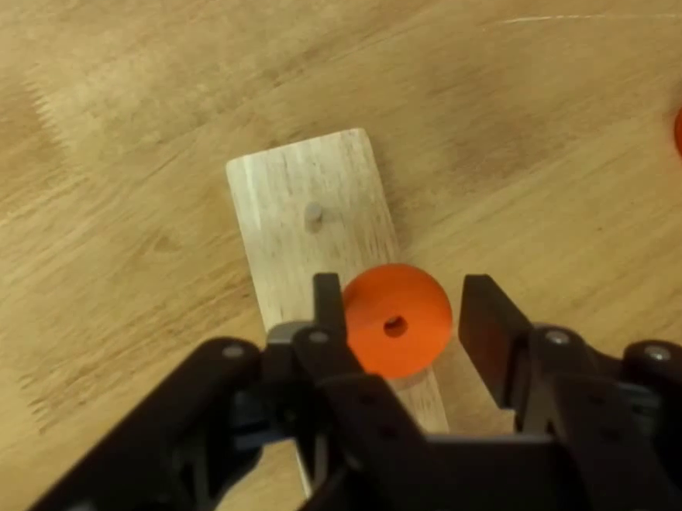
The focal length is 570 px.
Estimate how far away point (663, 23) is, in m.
0.228
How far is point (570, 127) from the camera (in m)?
0.223
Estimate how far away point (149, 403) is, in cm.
10.1
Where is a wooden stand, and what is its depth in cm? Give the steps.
Position in the image: (296, 188)
Endpoints: (244, 246), (387, 208)
Size in the image = √((387 - 244)² + (246 - 208)²) = 148 px
Real size ≈ 5.4 cm
Depth = focal length × real size / size in the image = 570 × 5.4 / 148 = 20.8 cm
